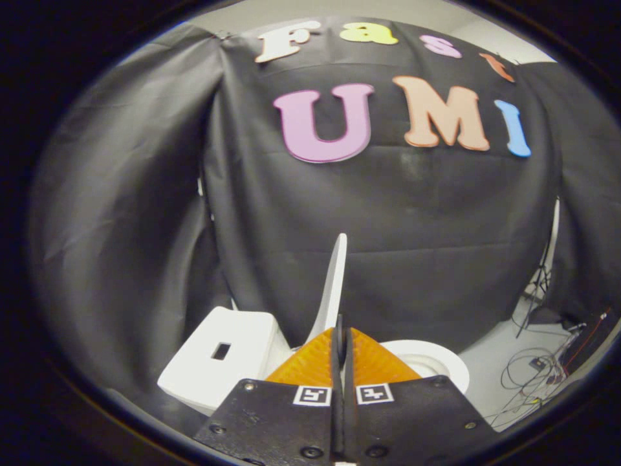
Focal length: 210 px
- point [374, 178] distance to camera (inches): 21.8
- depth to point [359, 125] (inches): 20.8
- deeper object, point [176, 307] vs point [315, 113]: point [315, 113]
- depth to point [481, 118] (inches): 16.5
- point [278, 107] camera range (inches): 22.5
